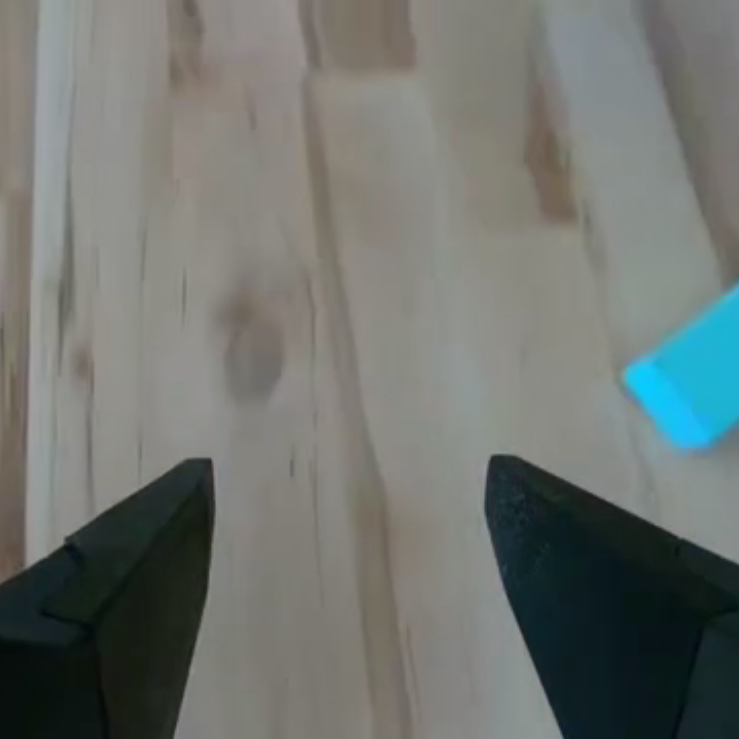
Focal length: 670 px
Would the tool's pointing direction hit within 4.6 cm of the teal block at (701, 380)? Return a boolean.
false
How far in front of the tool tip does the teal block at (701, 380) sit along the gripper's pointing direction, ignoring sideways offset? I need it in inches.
roughly 3.3 in
